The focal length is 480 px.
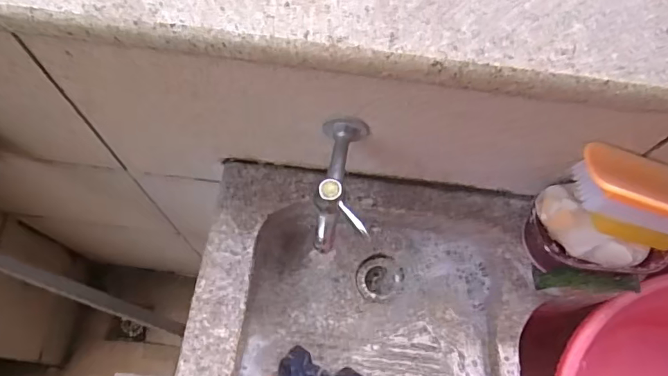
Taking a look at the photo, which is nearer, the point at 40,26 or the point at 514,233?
the point at 40,26

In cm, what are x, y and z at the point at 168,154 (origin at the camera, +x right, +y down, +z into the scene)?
(-22.2, -4.5, 64.8)

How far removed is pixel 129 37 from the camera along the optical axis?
0.391 metres

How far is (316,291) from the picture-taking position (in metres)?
0.638

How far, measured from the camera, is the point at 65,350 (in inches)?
47.77

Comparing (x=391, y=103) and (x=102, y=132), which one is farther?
(x=102, y=132)

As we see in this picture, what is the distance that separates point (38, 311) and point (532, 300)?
106.1cm

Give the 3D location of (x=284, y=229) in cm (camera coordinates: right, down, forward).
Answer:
(-6.6, 5.6, 64.5)

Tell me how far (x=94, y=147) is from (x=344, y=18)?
416 mm

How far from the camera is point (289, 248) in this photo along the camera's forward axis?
656 millimetres

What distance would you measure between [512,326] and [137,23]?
51.2 centimetres

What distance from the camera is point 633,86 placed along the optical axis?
38.2 centimetres

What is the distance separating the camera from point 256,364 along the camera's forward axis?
0.570 metres

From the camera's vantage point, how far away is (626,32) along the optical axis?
40.2cm

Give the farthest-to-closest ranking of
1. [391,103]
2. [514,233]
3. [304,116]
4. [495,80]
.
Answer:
[514,233] → [304,116] → [391,103] → [495,80]

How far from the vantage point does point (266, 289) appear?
0.621 metres

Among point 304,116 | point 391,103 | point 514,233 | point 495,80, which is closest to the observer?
point 495,80

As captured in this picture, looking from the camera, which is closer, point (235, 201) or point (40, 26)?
point (40, 26)

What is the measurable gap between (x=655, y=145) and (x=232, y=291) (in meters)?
0.467

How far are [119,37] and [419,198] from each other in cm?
37.8

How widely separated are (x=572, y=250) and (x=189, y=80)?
1.463ft

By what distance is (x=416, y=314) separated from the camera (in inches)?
24.70

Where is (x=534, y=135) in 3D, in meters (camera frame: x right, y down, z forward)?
(0.209, -0.054, 0.499)
